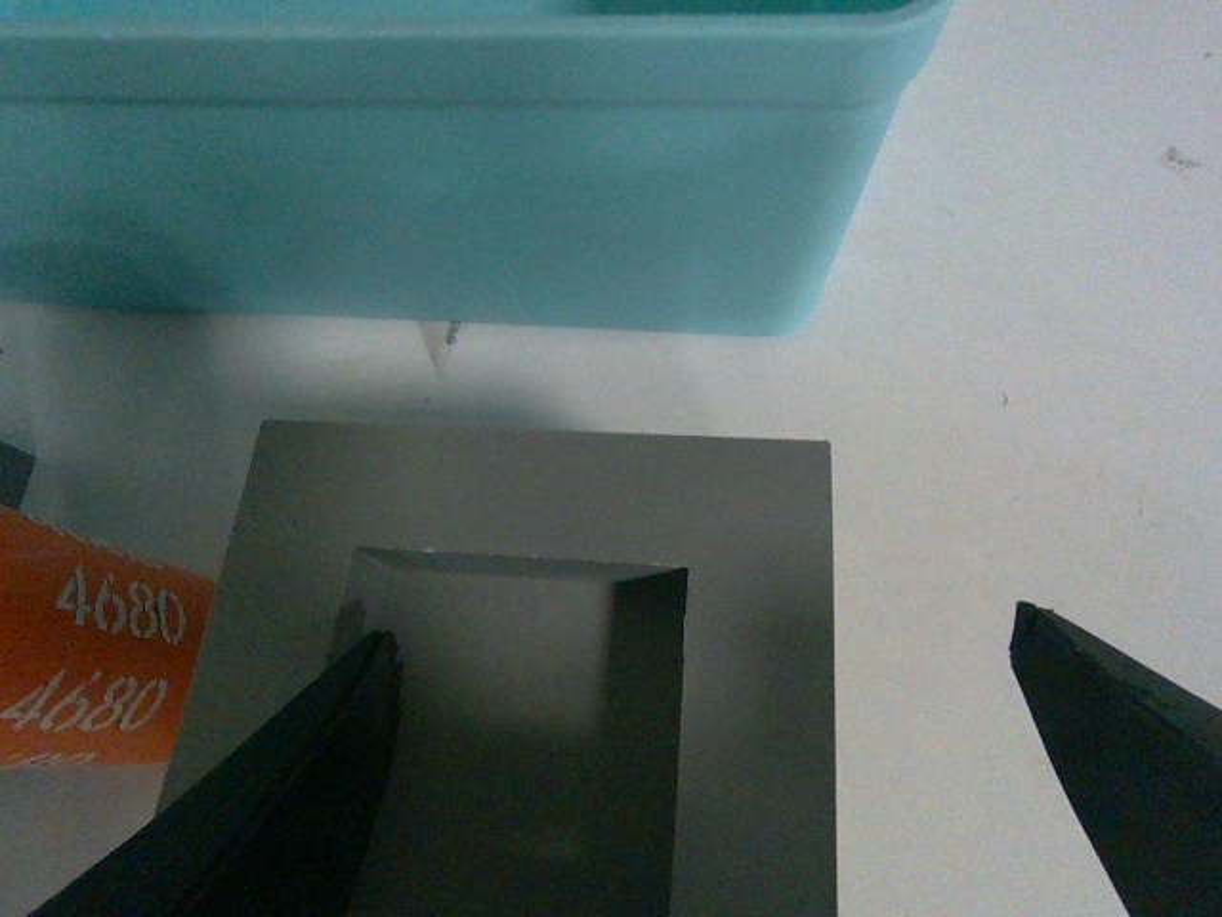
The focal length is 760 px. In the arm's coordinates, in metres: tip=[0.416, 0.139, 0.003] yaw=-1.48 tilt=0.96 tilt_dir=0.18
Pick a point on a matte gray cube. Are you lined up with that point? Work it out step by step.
Matte gray cube: pixel (749, 532)
Where the gripper would land if it went straight down: (672, 640)
Gap right in the picture ≈ 0.011 m
Gap up in the picture ≈ 0.015 m
Picture right, in the arm's axes = (cos(yaw), sin(yaw)) = (cos(-1.48), sin(-1.48)) = (0.091, -0.996)
Picture up, in the arm's axes = (-sin(yaw), cos(yaw)) = (0.996, 0.091)
Move = gap right · picture right + gap up · picture up = 0.011 · (0.091, -0.996) + 0.015 · (0.996, 0.091) = (0.016, -0.010) m
Goal = tip + move = (0.416, 0.139) + (0.016, -0.010) = (0.432, 0.129) m
Length of the move = √(0.016² + (-0.010)²) = 0.019 m
Lined up (within 0.02 m)? 0.019 < 0.02, so yes
